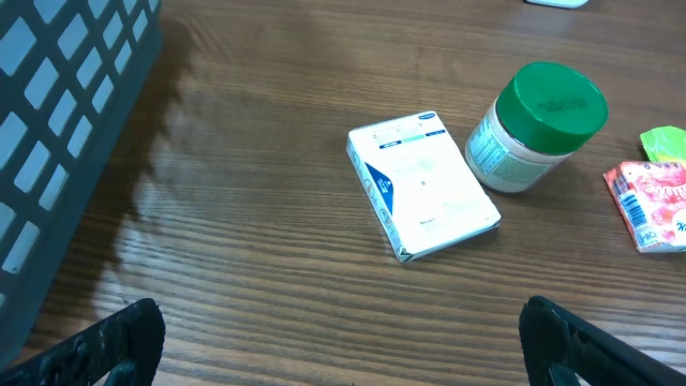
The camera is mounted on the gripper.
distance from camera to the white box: 10.0 inches.
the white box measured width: 3.2 inches.
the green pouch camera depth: 12.4 inches.
